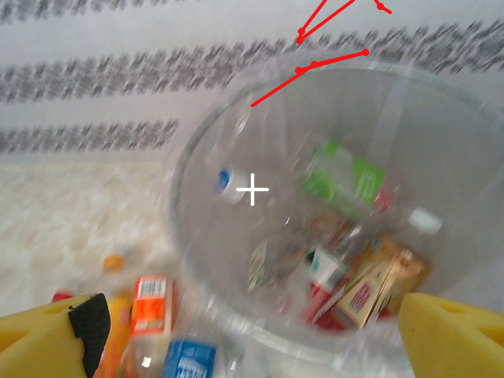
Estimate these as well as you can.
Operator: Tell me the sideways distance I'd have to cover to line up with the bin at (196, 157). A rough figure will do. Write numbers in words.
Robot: forty-eight millimetres left
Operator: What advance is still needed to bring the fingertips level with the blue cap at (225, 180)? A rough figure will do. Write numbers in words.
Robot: one hundred ninety-four millimetres
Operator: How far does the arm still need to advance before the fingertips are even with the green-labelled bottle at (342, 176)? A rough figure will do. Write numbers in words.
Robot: two hundred thirty-five millimetres
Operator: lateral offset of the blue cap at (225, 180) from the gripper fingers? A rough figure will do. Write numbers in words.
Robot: twenty-four millimetres left
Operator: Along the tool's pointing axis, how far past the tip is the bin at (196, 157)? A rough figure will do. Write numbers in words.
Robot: one hundred eighty-five millimetres
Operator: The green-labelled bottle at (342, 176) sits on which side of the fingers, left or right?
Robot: right
